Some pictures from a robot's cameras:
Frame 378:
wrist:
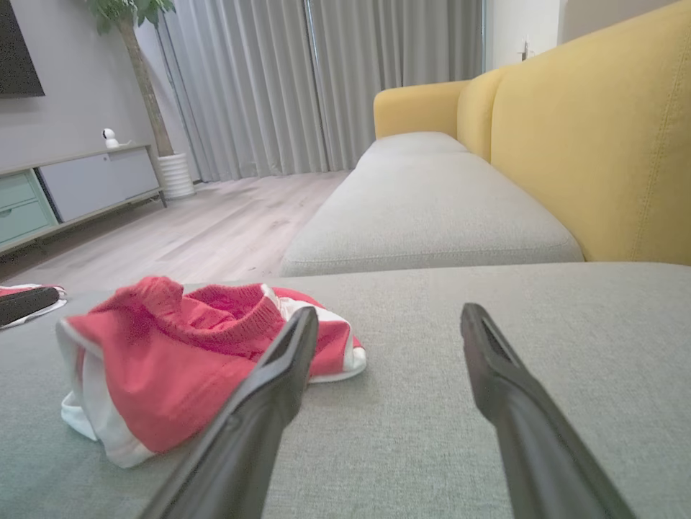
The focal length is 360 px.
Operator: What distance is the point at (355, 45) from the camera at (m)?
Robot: Roughly 3.40 m.
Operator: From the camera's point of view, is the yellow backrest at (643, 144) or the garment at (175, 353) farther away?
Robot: I think the yellow backrest.
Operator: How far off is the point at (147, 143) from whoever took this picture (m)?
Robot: It's 2.92 m away.
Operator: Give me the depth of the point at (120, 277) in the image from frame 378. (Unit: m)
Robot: 1.70 m, roughly.
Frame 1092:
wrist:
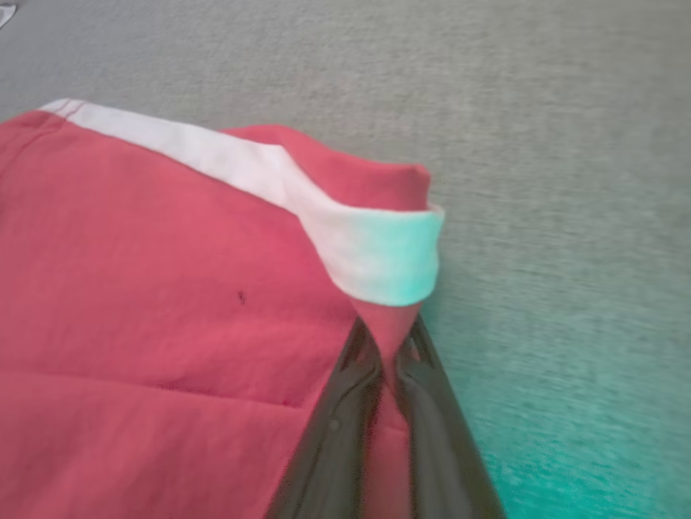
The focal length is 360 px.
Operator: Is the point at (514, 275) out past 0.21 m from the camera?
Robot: no
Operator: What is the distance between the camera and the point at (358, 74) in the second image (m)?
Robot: That's 0.14 m.
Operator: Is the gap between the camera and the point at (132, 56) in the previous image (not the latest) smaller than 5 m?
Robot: yes
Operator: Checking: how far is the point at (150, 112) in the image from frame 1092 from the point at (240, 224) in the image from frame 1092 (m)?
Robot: Close to 0.10 m.
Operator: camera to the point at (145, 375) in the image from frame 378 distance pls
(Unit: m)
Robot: Around 0.22 m.
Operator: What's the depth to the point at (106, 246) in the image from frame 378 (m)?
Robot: About 2.20 m from the camera.
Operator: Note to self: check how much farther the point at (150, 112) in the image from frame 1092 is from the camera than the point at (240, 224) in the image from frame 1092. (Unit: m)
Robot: Roughly 0.06 m.
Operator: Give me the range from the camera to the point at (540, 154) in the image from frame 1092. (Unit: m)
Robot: Maybe 0.11 m.
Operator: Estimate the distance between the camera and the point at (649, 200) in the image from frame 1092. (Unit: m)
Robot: Approximately 0.09 m.
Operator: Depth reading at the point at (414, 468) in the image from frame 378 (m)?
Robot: Looks like 0.19 m.
